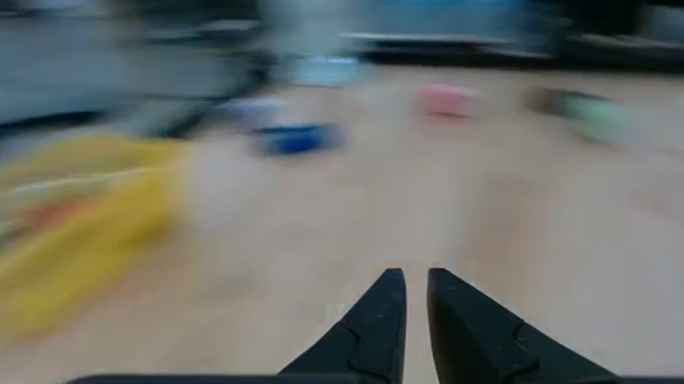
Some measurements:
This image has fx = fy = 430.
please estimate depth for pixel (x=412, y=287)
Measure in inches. Around 10.0 inches.
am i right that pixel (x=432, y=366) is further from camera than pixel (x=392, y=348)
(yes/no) Yes.
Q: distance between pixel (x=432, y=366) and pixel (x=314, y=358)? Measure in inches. Around 6.5 inches.
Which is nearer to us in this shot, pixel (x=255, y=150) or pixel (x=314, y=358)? Pixel (x=314, y=358).
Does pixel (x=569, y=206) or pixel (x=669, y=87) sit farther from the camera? Pixel (x=669, y=87).
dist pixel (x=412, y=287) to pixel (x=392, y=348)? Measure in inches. Around 7.7 inches.
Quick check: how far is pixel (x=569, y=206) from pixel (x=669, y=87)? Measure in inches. Around 11.6 inches.
